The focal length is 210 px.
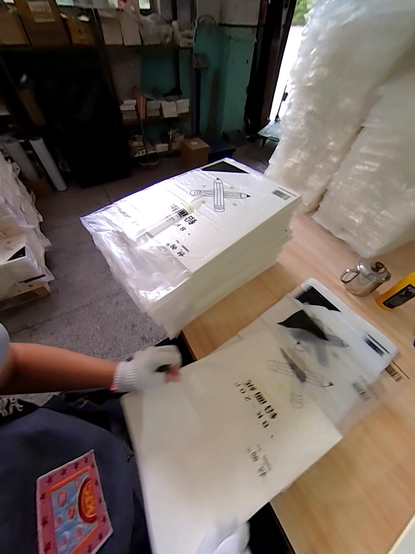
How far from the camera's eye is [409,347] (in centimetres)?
56.9

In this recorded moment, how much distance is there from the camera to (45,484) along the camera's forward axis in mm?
192

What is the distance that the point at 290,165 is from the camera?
0.855 meters

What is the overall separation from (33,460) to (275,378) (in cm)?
42.2

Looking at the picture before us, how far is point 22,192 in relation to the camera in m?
1.545

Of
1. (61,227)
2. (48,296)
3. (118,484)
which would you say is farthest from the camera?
(61,227)

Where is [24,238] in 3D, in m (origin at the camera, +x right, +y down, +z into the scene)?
(-1.162, -0.243, 1.322)

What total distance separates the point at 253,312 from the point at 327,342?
203mm

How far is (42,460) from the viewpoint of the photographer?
198 millimetres

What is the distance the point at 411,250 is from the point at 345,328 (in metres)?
0.633

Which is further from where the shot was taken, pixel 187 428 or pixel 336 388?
pixel 336 388

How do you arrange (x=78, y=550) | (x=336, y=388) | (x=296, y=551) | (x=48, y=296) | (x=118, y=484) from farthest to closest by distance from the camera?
(x=48, y=296) > (x=336, y=388) > (x=296, y=551) > (x=118, y=484) > (x=78, y=550)

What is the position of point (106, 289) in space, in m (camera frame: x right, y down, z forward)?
(-0.741, 0.090, 1.525)

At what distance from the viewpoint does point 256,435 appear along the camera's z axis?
1.214 feet

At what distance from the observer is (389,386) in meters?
0.511

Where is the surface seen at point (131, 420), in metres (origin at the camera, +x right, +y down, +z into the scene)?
(-0.140, 0.266, 0.386)

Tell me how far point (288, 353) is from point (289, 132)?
78.2 cm

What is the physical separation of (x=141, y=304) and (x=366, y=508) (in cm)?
54.8

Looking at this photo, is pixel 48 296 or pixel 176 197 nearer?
pixel 176 197

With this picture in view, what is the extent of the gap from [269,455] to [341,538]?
0.190 meters

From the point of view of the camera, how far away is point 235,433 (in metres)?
0.374

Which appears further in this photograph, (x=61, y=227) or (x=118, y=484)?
(x=61, y=227)

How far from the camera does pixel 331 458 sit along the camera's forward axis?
1.380ft
